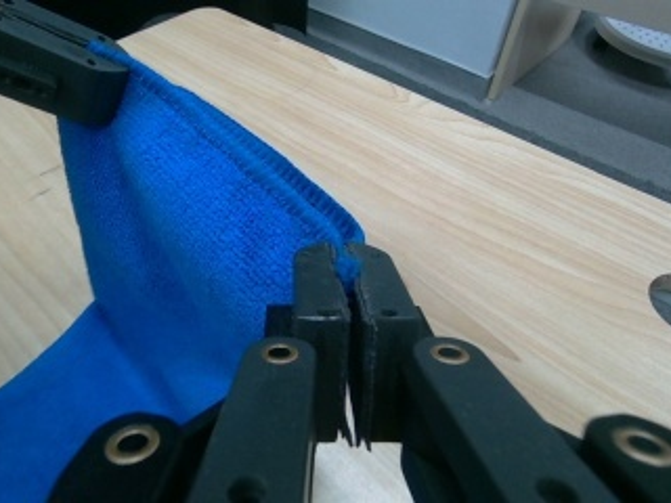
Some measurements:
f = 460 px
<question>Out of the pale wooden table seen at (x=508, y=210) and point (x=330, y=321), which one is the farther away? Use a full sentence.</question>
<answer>Of the pale wooden table seen at (x=508, y=210) and point (x=330, y=321), the more distant from the viewpoint is the pale wooden table seen at (x=508, y=210).</answer>
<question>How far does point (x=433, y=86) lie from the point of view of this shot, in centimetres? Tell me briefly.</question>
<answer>Point (x=433, y=86) sits 151.9 cm from the camera.</answer>
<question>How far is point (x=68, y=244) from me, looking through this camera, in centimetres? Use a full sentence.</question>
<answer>From where the picture was taken, point (x=68, y=244) is about 29.1 cm away.</answer>
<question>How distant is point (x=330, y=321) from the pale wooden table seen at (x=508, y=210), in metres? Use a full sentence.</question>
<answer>A string stretched from the pale wooden table seen at (x=508, y=210) to point (x=330, y=321) would measure 0.288 m.</answer>
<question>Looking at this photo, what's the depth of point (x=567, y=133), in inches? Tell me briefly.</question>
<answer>The z-distance from the camera to point (x=567, y=133) is 54.0 in.</answer>
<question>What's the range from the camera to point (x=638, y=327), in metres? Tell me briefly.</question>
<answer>The camera sees point (x=638, y=327) at a depth of 0.275 m.</answer>
